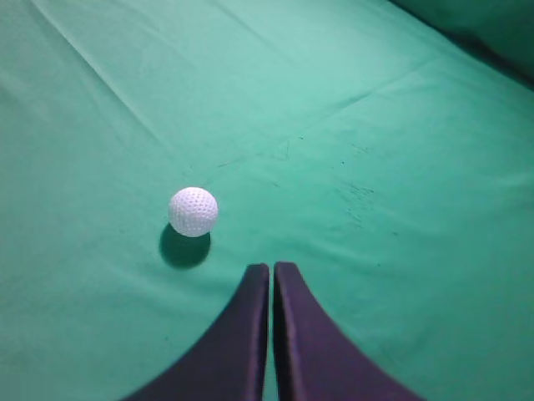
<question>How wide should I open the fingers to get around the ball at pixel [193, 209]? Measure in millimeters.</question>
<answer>37</answer>
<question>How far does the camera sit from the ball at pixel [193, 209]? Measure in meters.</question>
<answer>0.312</answer>
